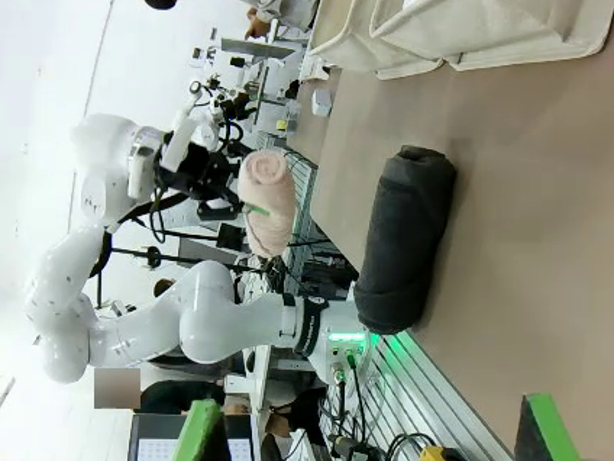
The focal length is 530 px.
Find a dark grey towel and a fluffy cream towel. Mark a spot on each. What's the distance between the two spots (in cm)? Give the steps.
Dark grey towel: at (416, 181), depth ≈ 53.3 cm
Fluffy cream towel: at (265, 177), depth ≈ 74.2 cm
Gap in the image plane ≈ 20.8 cm
Depth gap = 74.2 - 53.3 = 20.9 cm
Straight-line distance = √(gap in the image plane² + depth gap²) = √(20.8² + 20.9²) = 29.5 cm
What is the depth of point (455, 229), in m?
0.556
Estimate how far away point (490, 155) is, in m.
0.510
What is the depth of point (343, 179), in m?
0.988
